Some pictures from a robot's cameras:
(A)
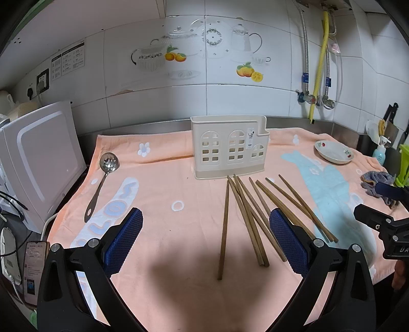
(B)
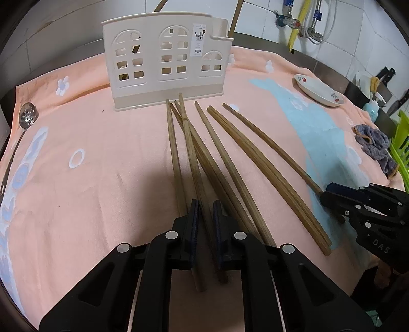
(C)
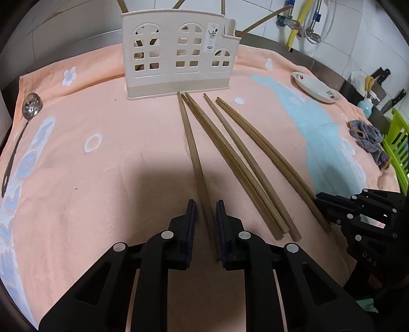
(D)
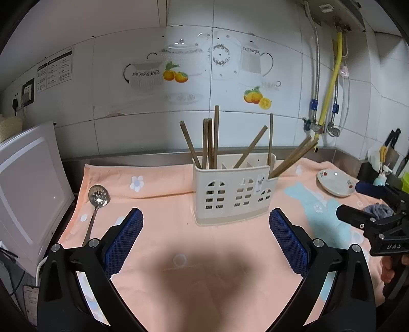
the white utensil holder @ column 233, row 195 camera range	31.2 cm
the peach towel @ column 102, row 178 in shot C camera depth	12.8 cm
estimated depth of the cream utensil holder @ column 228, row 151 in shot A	36.0 cm
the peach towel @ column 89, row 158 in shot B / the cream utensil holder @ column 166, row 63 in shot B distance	15.7 cm
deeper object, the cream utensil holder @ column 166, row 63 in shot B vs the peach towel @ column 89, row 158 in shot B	the cream utensil holder
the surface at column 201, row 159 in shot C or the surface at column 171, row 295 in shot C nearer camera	the surface at column 171, row 295 in shot C
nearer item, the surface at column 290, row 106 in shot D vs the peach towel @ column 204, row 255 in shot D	the peach towel @ column 204, row 255 in shot D
